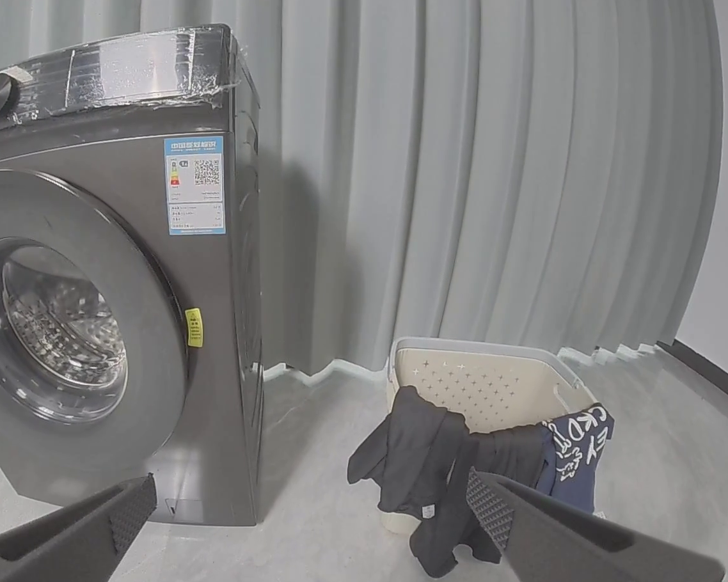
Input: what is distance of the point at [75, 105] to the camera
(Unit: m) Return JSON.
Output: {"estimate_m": 0.255}
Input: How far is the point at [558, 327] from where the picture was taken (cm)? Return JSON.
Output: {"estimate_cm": 132.8}
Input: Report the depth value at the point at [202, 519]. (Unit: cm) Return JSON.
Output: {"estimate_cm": 51.8}
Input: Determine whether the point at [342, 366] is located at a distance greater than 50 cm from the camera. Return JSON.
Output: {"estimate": true}
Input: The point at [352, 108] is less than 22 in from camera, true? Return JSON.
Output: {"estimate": false}
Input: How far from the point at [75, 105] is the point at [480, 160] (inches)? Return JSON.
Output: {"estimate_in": 42.0}
